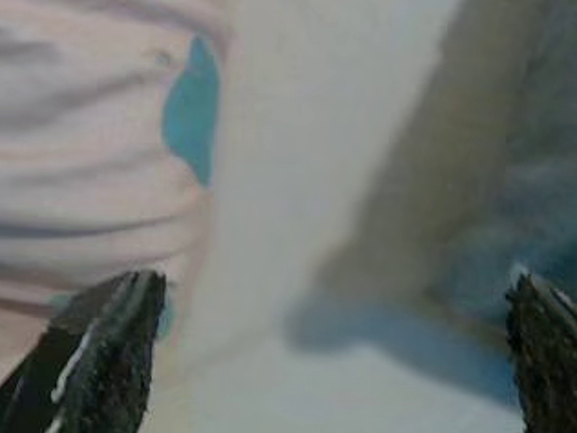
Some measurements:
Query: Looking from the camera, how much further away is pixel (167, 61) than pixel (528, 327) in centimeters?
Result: ~14.4 centimeters.
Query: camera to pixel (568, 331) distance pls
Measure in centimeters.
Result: ~9.5 centimeters.
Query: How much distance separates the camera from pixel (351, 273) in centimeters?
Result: ~29.7 centimeters.
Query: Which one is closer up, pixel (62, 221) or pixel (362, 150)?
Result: Pixel (62, 221).
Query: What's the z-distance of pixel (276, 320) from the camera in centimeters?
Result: ~27.9 centimeters.
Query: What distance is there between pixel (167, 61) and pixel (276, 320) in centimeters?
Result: ~10.2 centimeters.
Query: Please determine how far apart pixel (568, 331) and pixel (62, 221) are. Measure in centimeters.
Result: ~17.0 centimeters.
